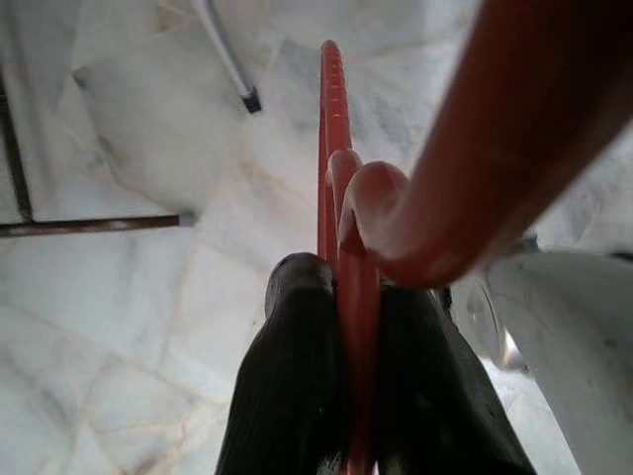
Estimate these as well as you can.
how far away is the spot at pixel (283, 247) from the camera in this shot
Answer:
Looks like 67.3 cm.
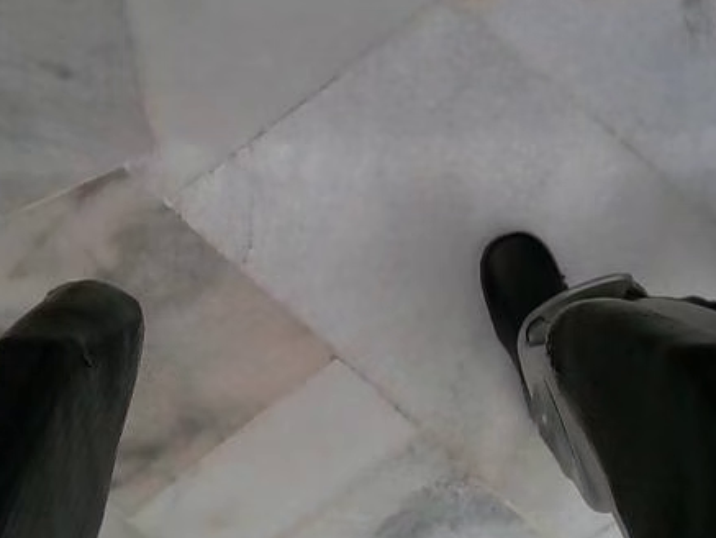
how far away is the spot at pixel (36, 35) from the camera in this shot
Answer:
Looks like 65.7 cm.
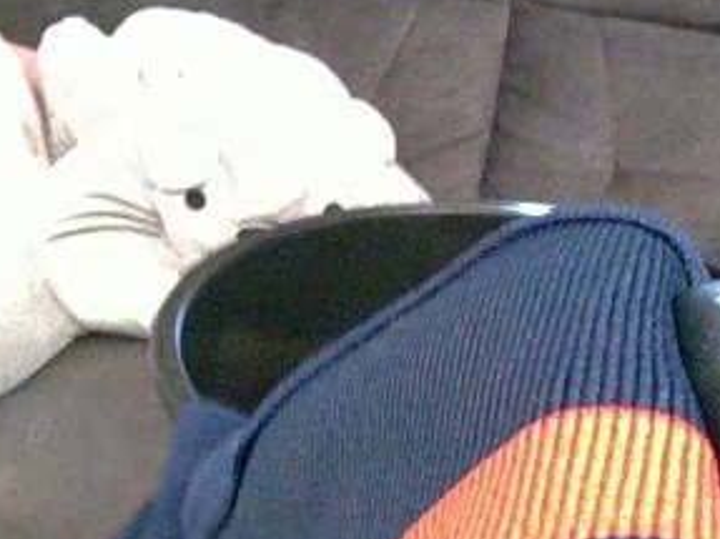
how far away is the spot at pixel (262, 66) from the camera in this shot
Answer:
Looks like 100.1 cm.
